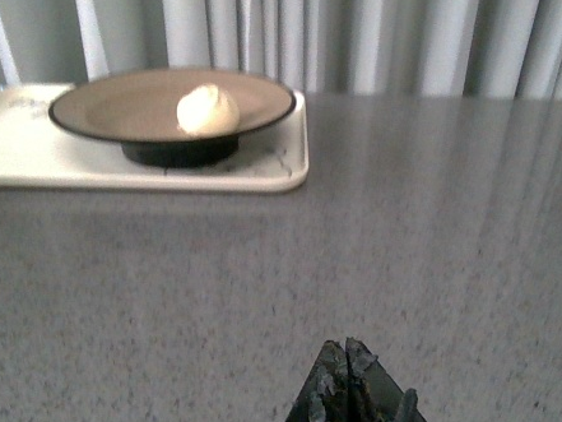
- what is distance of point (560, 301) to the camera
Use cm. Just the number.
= 30.5
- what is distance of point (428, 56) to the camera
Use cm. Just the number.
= 70.6
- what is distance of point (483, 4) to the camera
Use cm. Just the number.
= 66.9
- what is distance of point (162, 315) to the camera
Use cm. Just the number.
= 29.1
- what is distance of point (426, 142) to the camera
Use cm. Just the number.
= 55.0
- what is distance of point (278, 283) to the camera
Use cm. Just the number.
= 32.0
